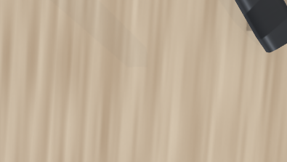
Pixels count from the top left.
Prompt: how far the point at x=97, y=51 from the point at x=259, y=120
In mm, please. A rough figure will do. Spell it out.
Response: fifty-nine millimetres

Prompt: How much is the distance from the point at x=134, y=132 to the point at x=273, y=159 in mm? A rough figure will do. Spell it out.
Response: forty-eight millimetres

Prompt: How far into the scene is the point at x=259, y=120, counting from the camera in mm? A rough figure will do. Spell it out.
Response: one hundred fifty-six millimetres

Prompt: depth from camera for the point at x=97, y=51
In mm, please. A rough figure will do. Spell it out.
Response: one hundred fifty-nine millimetres

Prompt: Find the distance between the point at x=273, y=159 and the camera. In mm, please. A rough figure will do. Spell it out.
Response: one hundred fifty-six millimetres

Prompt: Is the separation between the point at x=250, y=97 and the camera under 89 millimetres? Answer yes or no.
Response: no

